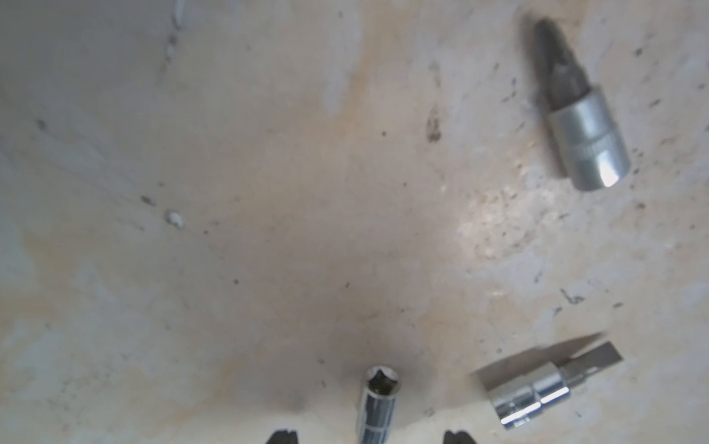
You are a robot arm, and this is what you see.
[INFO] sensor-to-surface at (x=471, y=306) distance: 8.7 cm
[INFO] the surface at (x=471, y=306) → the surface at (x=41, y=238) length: 10.9 cm
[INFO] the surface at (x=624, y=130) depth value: 7.3 cm
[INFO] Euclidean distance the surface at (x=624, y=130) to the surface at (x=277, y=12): 7.6 cm
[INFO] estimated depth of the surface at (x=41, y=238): 8.1 cm
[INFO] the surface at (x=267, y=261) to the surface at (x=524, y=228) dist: 6.3 cm
